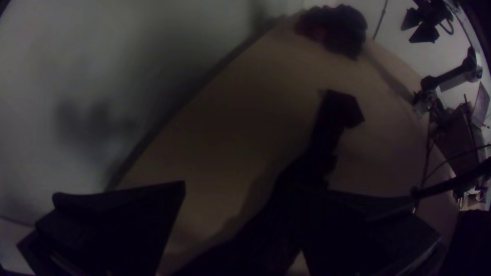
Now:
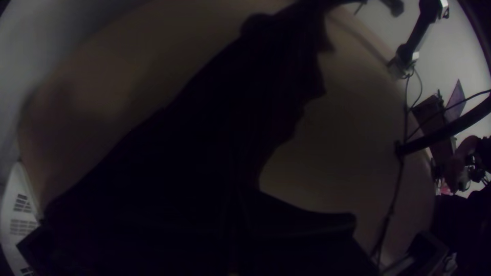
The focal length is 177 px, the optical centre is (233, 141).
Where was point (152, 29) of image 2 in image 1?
[217, 131]
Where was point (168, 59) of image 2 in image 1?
[240, 164]
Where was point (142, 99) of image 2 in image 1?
[229, 199]
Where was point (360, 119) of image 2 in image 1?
[380, 182]
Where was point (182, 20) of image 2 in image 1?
[239, 118]
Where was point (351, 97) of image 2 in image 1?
[374, 165]
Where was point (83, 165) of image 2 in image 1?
[194, 242]
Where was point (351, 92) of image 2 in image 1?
[375, 159]
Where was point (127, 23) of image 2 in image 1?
[191, 120]
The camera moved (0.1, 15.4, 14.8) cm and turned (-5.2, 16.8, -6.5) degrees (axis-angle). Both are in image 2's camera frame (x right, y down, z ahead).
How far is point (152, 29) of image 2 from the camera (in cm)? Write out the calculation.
In image 1: (217, 131)
Lens distortion: too large to triangulate
Depth by eye ≈ 28.9 cm
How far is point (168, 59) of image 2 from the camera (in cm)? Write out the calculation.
In image 1: (240, 164)
Lens distortion: too large to triangulate
Depth by eye ≈ 26.6 cm
